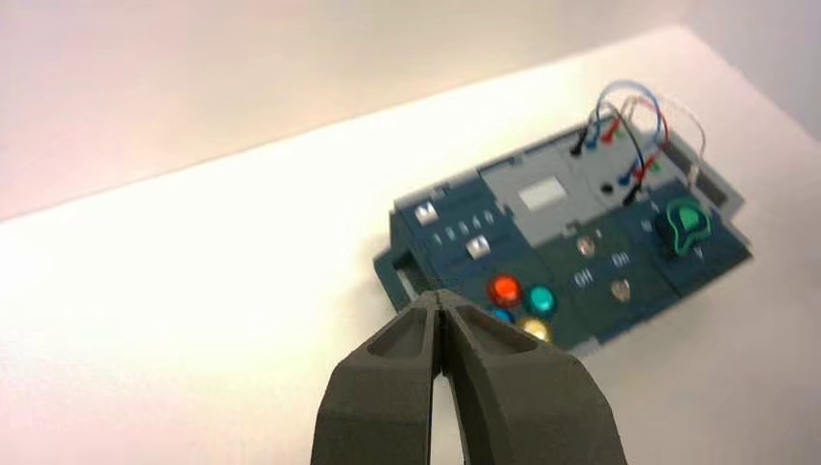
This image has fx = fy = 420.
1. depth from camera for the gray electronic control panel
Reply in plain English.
It's about 0.425 metres away.
